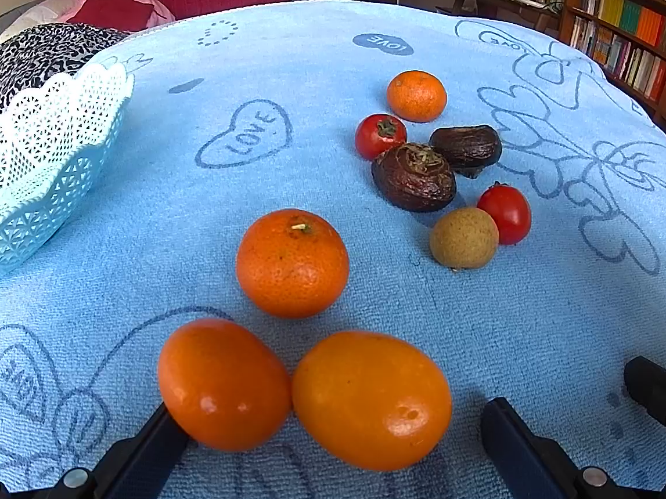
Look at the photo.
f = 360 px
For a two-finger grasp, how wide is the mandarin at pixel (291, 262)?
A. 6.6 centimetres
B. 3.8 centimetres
B.
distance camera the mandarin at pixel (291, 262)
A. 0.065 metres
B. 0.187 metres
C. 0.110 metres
C.
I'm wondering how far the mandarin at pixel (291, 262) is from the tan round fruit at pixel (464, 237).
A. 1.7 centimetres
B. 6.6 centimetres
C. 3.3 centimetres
B.
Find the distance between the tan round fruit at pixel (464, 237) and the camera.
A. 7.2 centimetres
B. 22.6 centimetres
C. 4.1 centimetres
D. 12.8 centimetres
D.
